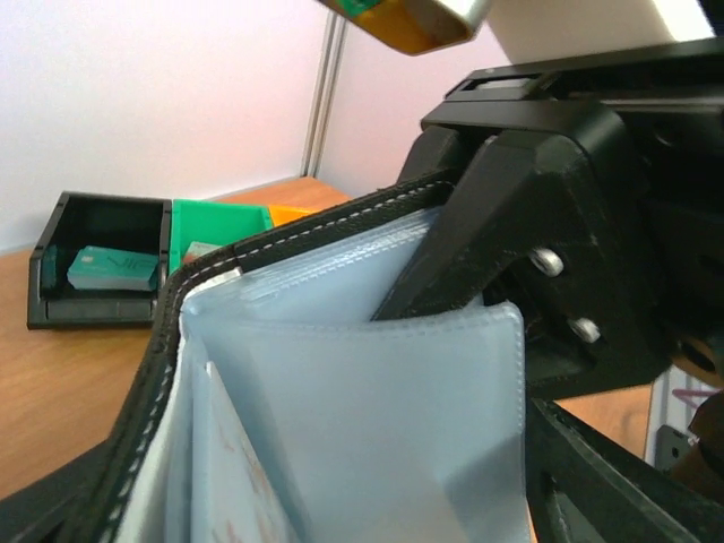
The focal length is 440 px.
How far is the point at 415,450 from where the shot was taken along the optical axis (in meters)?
0.093

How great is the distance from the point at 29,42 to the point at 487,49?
60.0 centimetres

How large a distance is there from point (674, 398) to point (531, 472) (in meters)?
0.637

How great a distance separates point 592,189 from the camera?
0.080 meters

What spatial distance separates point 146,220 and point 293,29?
0.425 m

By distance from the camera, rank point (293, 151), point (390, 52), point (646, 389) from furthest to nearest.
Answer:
point (293, 151) > point (390, 52) > point (646, 389)

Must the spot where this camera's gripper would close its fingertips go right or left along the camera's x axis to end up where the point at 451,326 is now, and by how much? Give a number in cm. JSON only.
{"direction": "right", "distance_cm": 1.7}

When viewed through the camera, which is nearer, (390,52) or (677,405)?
(677,405)

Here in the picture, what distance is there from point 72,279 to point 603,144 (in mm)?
554

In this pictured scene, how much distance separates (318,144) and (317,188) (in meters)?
0.106

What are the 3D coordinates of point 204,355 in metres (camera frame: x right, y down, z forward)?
(-0.030, 0.017, 0.085)

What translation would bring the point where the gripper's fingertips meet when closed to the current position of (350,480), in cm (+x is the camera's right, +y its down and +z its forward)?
(-0.2, 1.2, 0.0)

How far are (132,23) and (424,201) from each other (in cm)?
58.8

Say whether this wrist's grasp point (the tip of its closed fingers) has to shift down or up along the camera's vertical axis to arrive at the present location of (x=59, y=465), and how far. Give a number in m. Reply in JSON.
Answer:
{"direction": "down", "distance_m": 0.119}

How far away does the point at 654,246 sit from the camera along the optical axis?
8.9 cm

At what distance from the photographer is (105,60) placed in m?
0.530

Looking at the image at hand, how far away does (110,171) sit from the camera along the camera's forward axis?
0.606 metres

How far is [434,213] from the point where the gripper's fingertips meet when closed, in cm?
5.0

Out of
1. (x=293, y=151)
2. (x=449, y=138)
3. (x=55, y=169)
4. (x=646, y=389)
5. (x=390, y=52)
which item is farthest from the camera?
(x=293, y=151)

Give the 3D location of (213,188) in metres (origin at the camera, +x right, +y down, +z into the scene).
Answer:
(-0.256, -0.141, 0.779)

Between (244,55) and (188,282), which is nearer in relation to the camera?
(188,282)

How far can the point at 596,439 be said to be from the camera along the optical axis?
0.244ft

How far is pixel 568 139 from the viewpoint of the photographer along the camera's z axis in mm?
77

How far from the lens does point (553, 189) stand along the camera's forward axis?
0.079 m

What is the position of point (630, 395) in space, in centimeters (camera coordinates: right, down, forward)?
(35.4, 16.5, 57.0)

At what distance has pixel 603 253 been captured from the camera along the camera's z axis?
3.36 inches

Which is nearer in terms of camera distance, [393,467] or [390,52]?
[393,467]
